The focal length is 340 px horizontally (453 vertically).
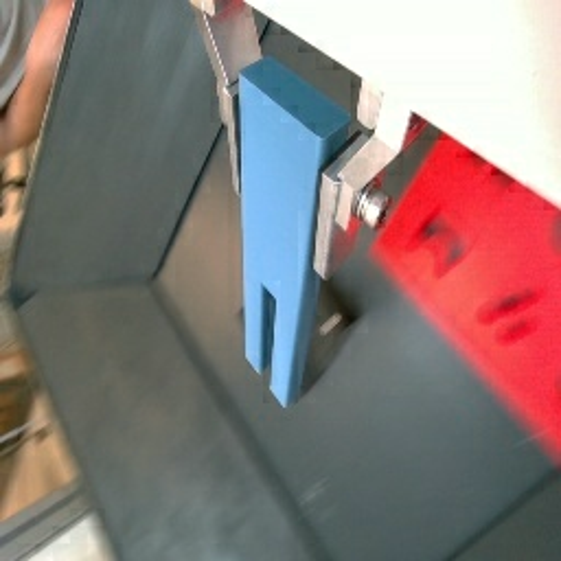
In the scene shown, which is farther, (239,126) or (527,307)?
(527,307)

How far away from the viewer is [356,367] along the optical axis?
1.377 feet

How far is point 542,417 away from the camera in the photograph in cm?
28.6

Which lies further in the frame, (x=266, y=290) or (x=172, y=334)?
(x=172, y=334)

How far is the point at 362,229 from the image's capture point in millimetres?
406

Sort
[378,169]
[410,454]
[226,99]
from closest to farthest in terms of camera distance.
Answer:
[378,169] → [226,99] → [410,454]

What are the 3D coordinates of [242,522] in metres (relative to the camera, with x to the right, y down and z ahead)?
(-0.043, 0.247, 0.461)

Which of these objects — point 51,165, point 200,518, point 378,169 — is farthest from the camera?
point 51,165

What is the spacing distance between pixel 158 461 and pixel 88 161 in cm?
34.6

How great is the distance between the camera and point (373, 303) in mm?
404

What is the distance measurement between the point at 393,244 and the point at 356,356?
12.6 cm

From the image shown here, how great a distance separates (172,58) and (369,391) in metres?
0.414

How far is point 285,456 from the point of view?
0.479 metres

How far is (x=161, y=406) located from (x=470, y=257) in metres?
0.436

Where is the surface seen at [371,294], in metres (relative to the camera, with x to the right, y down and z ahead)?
(0.115, 0.013, 0.405)

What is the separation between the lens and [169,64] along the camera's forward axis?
46.0cm

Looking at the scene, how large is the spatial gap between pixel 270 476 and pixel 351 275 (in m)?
0.246

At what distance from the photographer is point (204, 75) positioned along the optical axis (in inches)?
18.42

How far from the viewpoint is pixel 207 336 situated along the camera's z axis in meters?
0.541

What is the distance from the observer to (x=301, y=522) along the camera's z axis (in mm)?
468

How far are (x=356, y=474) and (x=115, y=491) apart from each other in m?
0.331

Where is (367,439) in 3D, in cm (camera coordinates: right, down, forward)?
(11.4, 14.6, 41.8)

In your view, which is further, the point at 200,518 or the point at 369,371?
the point at 200,518
